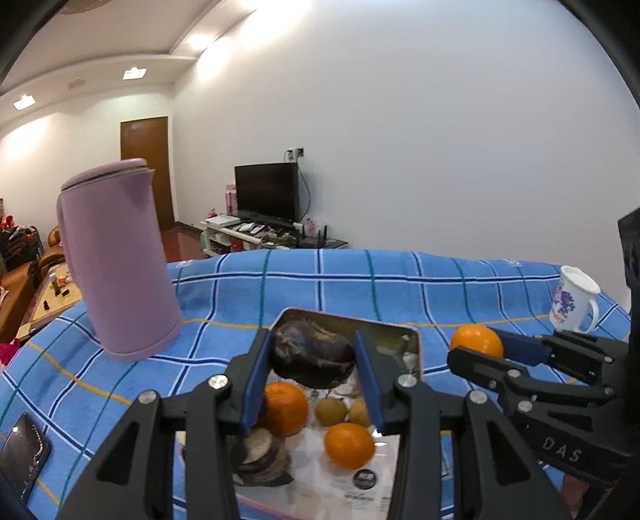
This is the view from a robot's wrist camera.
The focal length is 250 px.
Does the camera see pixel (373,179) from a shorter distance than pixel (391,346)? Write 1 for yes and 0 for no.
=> 0
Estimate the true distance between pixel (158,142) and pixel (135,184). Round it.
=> 434 centimetres
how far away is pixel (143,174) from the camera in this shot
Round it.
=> 20 centimetres
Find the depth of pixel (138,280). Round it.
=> 22 centimetres
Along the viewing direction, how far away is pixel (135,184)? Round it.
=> 19 centimetres
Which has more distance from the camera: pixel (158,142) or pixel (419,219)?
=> pixel (158,142)
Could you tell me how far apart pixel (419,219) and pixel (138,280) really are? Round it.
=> 137 centimetres
